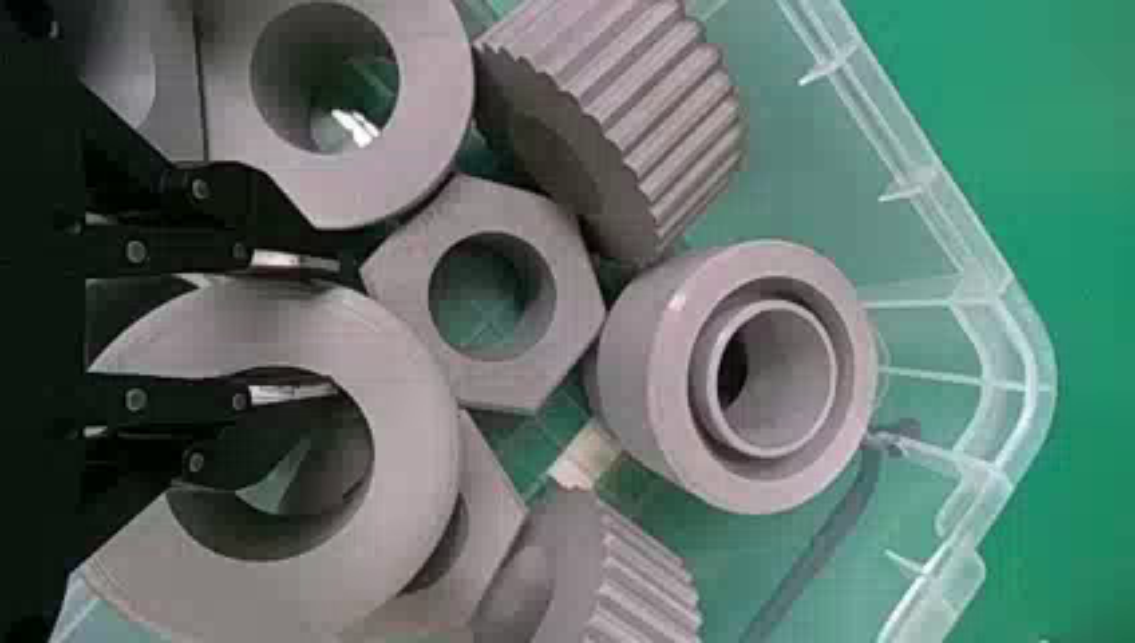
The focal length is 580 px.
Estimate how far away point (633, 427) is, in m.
0.208
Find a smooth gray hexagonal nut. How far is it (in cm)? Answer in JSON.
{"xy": [507, 379], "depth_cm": 22.4}
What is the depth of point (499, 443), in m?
0.281
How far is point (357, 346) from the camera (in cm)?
15.8
